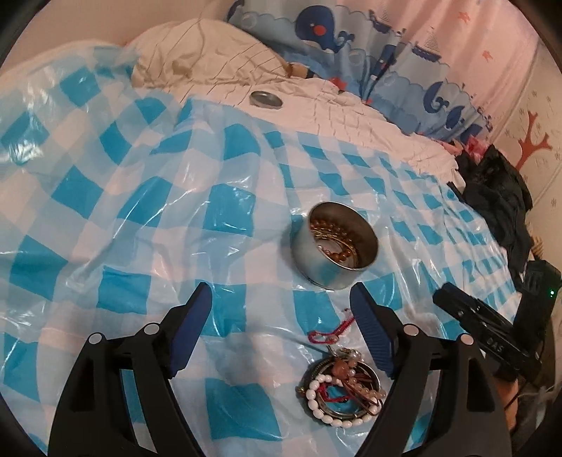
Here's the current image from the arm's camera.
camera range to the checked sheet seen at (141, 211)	190 mm.
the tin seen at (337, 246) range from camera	281 mm.
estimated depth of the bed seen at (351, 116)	675 mm.
